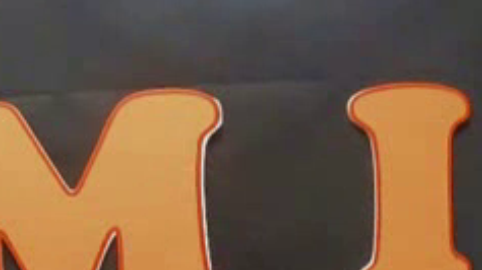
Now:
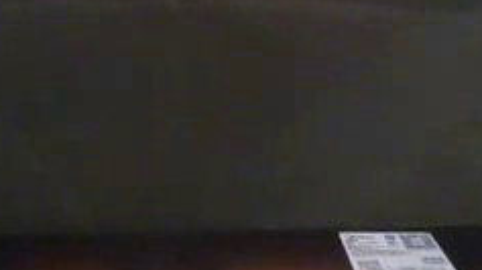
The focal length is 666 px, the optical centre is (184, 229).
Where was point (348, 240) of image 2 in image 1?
out of view
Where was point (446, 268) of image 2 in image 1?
out of view
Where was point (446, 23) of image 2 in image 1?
out of view
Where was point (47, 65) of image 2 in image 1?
out of view
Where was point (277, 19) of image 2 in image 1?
out of view
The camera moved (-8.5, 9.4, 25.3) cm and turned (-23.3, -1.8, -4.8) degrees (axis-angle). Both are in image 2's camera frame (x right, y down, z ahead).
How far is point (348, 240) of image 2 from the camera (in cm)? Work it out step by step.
Match in image 1: out of view, so can't triangulate
Depth: about 28.8 cm
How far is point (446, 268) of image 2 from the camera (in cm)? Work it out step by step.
Match in image 1: out of view, so can't triangulate
Depth: about 26.2 cm
